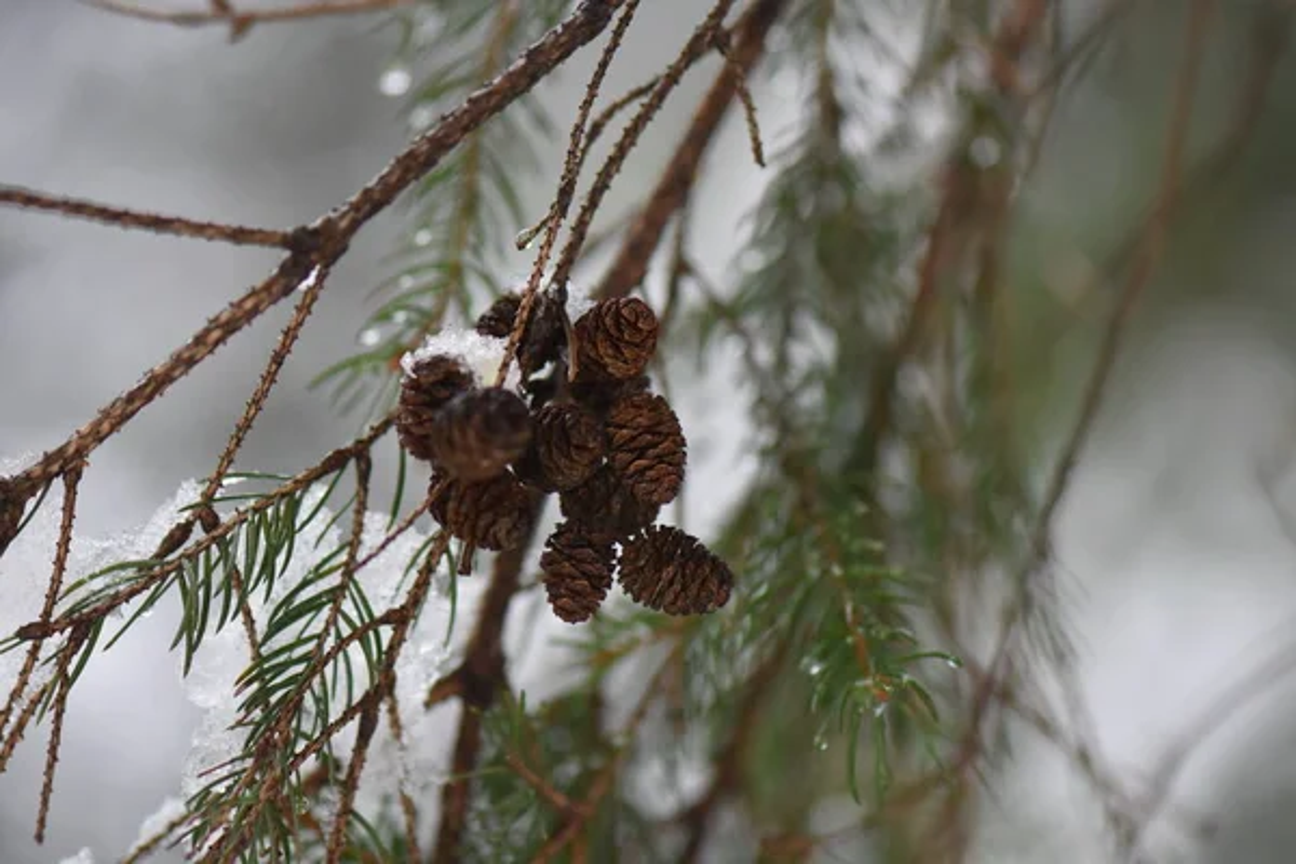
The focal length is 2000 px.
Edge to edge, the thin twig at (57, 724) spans 2 mm.
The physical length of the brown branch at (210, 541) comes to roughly 89 mm.
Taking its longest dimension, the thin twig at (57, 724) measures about 42 mm.
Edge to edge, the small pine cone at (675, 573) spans 17 mm.
